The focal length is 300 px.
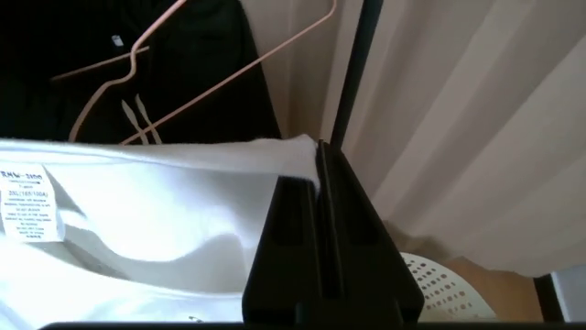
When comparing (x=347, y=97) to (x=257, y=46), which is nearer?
(x=347, y=97)

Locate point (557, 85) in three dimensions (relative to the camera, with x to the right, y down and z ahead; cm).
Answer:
(49.1, -14.7, 55.0)

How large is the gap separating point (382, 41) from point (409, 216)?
0.71 metres

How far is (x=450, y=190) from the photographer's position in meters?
0.90

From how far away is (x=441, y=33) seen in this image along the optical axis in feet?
1.76

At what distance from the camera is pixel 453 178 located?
851 millimetres

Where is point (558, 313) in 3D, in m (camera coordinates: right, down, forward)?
(1.023, 0.568, 1.140)

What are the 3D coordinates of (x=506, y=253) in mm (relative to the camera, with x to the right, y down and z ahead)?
(834, 342, 1152)

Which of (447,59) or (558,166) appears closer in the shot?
(447,59)

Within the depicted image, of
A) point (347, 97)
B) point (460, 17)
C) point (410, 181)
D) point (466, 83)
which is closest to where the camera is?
point (347, 97)

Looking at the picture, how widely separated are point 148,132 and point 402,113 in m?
0.55

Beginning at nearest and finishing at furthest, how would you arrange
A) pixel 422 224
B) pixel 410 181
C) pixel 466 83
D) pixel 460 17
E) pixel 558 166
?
pixel 460 17 → pixel 466 83 → pixel 558 166 → pixel 410 181 → pixel 422 224

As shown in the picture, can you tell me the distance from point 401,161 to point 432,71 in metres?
0.31

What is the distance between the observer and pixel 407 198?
100.5 centimetres

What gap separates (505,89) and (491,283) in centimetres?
103.8

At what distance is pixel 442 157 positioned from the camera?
798 mm

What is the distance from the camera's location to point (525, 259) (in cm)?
115.6

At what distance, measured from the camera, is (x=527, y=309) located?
1.22 metres

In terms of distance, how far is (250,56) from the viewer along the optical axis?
0.56m

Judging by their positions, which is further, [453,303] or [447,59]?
[453,303]

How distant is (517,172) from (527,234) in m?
0.38

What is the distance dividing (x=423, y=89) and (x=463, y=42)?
0.12 metres

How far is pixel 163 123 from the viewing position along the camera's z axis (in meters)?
0.53
